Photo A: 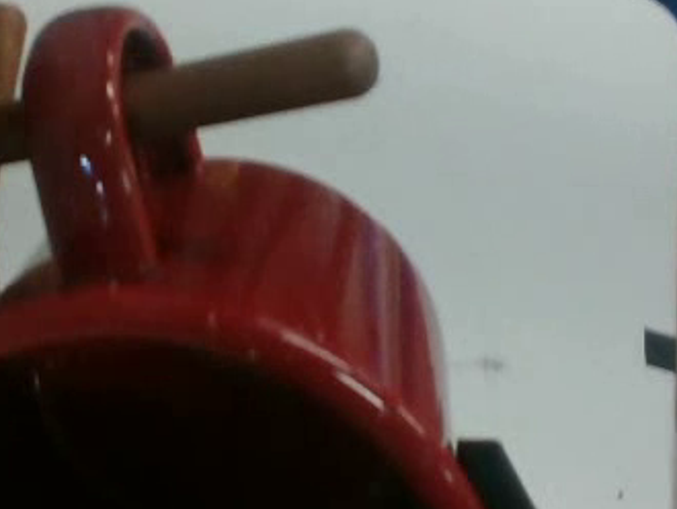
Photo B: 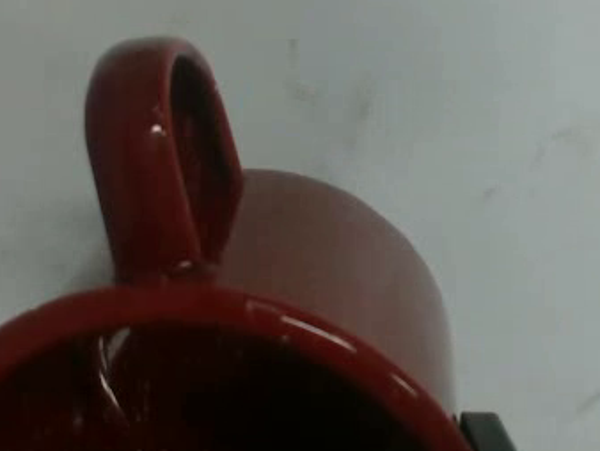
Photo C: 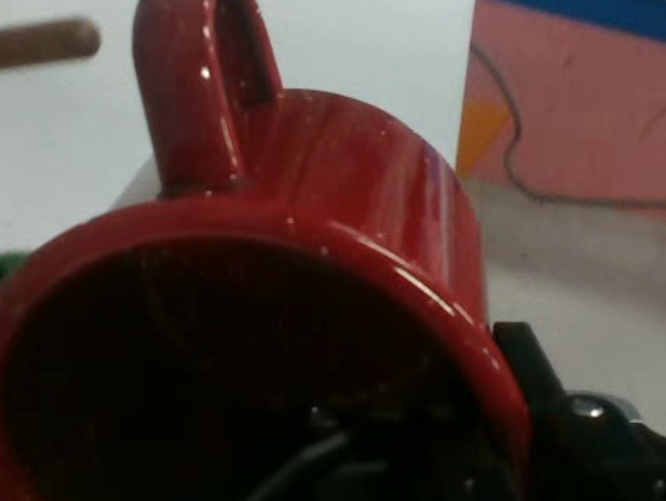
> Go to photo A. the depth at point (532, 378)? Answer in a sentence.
Measured from the camera, point (532, 378) is 50.9cm away.
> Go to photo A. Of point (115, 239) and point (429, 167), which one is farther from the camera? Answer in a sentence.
Comparing how far point (429, 167) and point (115, 239) are from the camera, the farther is point (429, 167).
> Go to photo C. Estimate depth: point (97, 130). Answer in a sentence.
The depth at point (97, 130) is 55.7cm.
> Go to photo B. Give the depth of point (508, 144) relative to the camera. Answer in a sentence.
The distance between the lens and point (508, 144) is 29.5cm.
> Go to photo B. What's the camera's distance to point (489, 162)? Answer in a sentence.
Seen from the camera, point (489, 162) lies at a depth of 29.7cm.
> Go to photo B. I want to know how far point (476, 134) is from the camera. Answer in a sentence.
Measured from the camera, point (476, 134) is 29.6cm away.
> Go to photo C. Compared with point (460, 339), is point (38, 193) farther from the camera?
Yes
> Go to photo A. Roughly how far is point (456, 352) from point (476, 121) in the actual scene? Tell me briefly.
Straight-line distance, point (456, 352) to point (476, 121): 12.3cm.
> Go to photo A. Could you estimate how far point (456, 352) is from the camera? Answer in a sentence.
The range from the camera to point (456, 352) is 50.8cm.
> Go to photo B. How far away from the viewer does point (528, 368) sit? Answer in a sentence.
The distance between the lens and point (528, 368) is 30.3cm.
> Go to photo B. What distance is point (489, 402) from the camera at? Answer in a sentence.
Seen from the camera, point (489, 402) lies at a depth of 30.5cm.
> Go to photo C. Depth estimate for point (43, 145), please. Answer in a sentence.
The estimated depth of point (43, 145) from the camera is 54.5cm.
